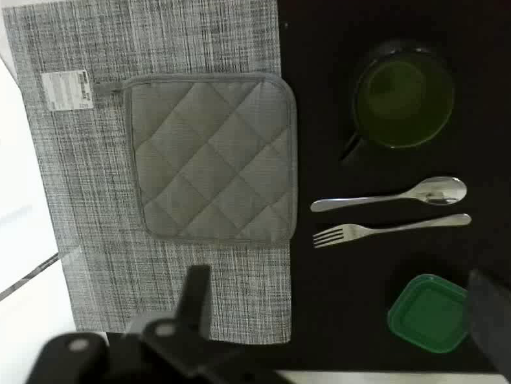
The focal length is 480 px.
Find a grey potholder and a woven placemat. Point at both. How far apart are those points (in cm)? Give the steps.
Grey potholder: at (215, 159), depth ≈ 57.6 cm
Woven placemat: at (90, 194), depth ≈ 62.5 cm
Offset across the image ≈ 17.3 cm
Depth offset = 62.5 − 57.6 = 4.9 cm
Total distance = √(offset across the image² + depth offset²) = √(17.3² + 4.9²) = 18.0 cm
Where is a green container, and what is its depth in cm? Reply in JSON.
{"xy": [429, 314], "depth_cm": 56.4}
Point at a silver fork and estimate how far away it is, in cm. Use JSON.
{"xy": [380, 230], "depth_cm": 56.8}
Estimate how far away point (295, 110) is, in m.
0.53
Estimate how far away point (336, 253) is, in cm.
59.2
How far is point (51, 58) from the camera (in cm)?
56.6
